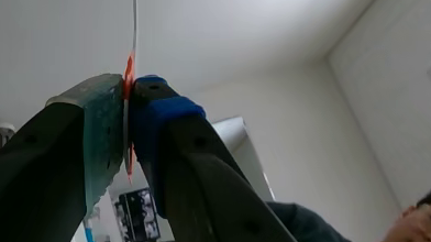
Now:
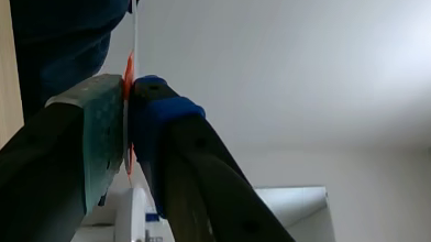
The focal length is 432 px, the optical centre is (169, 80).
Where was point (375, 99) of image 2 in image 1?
[265, 22]
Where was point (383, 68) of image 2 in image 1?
out of view
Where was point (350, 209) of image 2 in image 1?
[267, 131]
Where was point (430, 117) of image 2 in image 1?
[318, 27]
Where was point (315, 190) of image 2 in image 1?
[233, 122]
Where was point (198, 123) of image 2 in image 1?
on the gripper
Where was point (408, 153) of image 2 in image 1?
[307, 66]
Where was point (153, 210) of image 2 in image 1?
hidden
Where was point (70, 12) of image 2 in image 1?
out of view
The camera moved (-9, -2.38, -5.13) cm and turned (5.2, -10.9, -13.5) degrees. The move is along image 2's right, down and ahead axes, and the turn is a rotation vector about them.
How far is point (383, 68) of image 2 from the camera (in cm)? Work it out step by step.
Same point in image 1: out of view, so can't triangulate
Depth ≈ 175.7 cm
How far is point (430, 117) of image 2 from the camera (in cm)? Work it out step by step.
Same point in image 1: (318, 27)
Lens distortion: small
With the camera's turn undone = (318, 27) rotated by (-5.2, 10.9, 13.5) degrees = (421, 113)
Parallax in x = 421 − 430 = -9 px, too small to triangulate
Depth ≈ 215.7 cm
